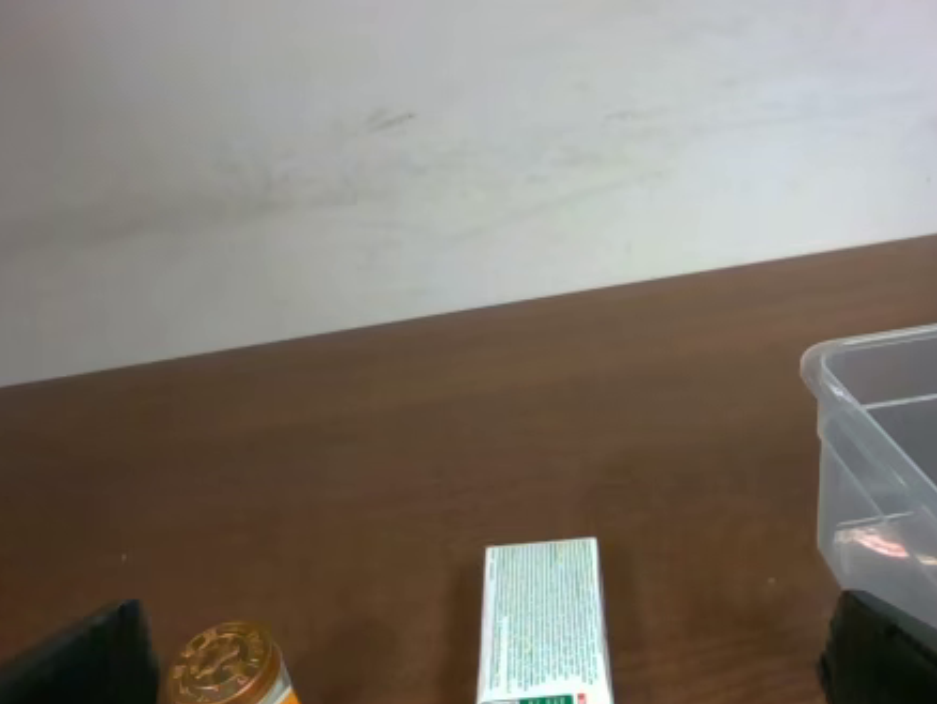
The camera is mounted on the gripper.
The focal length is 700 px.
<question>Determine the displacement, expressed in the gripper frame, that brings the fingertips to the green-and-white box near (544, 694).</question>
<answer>To touch the green-and-white box, the robot must shift its gripper 18 millimetres to the right, 135 millimetres down and 103 millimetres forward.</answer>
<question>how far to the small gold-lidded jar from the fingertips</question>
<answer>The Euclidean distance from the gripper fingertips to the small gold-lidded jar is 185 millimetres.</answer>
